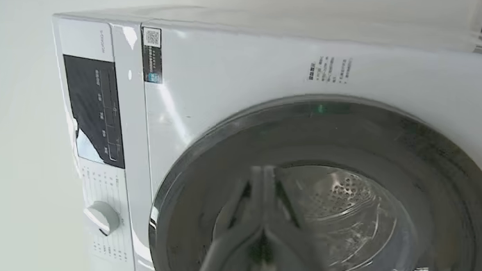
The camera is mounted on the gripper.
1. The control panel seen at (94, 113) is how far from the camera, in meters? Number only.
0.477
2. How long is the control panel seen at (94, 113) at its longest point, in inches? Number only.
5.8
